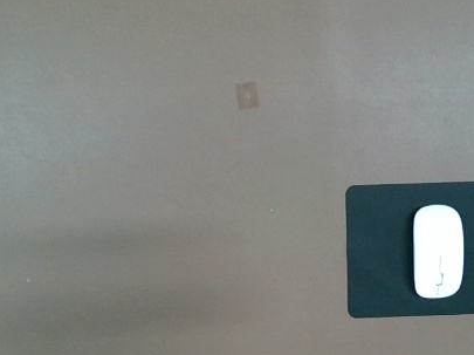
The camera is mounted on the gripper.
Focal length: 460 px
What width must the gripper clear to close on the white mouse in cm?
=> approx. 5.8cm
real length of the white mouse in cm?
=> approx. 11.0cm
